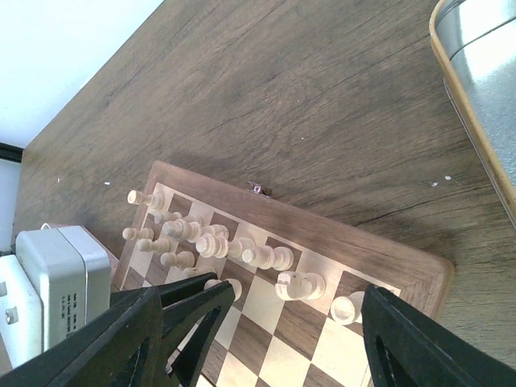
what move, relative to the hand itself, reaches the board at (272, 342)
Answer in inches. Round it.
0 inches right, then 4 inches down, then 3 inches forward
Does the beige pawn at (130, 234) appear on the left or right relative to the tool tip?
left
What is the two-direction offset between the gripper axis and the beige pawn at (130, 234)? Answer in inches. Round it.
5 inches left, then 4 inches down
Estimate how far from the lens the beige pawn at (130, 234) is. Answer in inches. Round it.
12 inches
